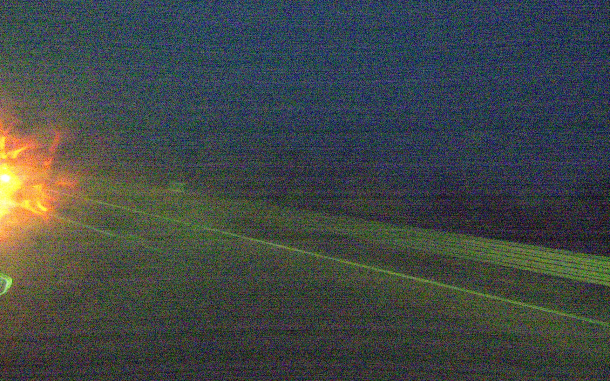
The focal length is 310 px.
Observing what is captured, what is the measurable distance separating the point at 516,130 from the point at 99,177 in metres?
34.8

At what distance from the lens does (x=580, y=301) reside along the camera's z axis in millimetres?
8170

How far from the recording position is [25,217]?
344 inches

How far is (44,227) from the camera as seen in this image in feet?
24.9

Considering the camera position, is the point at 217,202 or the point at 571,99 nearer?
the point at 571,99

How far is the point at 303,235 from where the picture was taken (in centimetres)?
1298

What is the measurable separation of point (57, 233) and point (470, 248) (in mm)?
11246

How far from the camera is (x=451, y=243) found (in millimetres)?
10273

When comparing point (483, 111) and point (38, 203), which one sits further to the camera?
point (38, 203)

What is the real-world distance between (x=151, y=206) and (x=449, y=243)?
51.7ft

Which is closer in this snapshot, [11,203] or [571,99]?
[571,99]

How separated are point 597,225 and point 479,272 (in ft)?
229

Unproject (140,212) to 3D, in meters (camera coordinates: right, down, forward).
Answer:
(-7.44, 0.56, 14.04)

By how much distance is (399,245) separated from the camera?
438 inches

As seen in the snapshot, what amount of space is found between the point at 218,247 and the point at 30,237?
3.86 m

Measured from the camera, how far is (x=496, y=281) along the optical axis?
9.23 m

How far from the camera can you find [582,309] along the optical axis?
8475mm

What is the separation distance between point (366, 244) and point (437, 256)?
2.47 meters

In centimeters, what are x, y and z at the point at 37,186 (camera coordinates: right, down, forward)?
(-740, -34, 863)

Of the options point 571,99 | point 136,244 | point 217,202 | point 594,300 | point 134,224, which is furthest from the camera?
point 217,202

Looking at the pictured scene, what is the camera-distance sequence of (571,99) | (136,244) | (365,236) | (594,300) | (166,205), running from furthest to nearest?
1. (166,205)
2. (365,236)
3. (594,300)
4. (136,244)
5. (571,99)

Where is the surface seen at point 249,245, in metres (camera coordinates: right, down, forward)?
(-1.66, 1.32, 9.13)

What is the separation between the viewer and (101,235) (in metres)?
8.00
